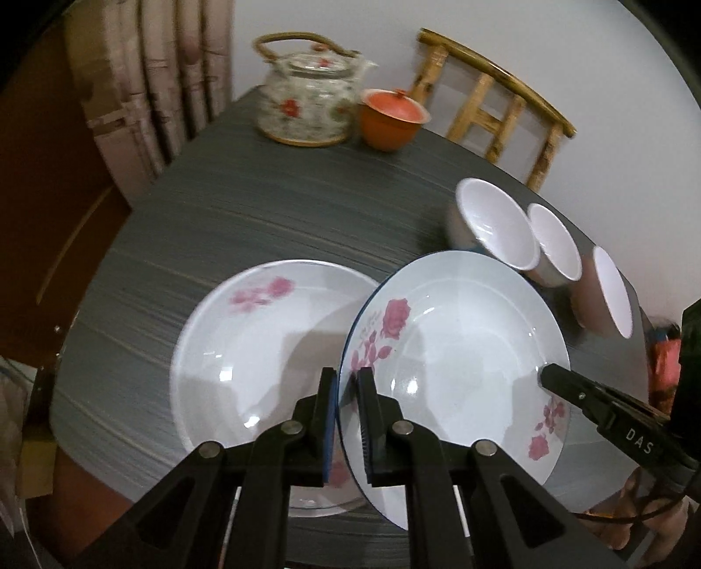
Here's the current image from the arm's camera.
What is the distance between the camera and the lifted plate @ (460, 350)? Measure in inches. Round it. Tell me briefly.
Relative to the camera, the lifted plate @ (460, 350) sits at a depth of 6 inches.

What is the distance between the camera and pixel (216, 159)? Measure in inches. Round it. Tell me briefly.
Relative to the camera, pixel (216, 159) sits at a depth of 10 inches.

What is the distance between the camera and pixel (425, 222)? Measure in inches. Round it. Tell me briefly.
Relative to the camera, pixel (425, 222) sits at a depth of 11 inches.

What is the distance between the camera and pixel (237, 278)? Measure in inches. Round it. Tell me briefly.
Relative to the camera, pixel (237, 278) sits at a depth of 7 inches.

